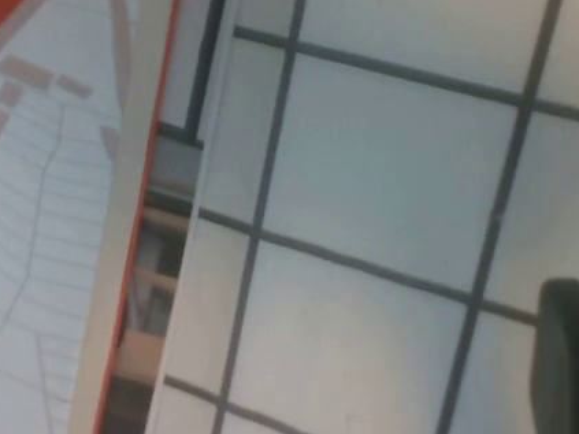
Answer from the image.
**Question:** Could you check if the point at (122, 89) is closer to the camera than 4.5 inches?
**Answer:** No.

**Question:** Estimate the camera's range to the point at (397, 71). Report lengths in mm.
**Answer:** About 160 millimeters.

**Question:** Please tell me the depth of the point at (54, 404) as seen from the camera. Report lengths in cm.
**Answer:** About 18.2 centimeters.

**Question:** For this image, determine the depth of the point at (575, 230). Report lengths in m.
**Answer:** About 0.152 meters.

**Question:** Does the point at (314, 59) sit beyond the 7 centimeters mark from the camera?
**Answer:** Yes.

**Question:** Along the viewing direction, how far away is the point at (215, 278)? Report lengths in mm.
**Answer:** About 182 millimeters.

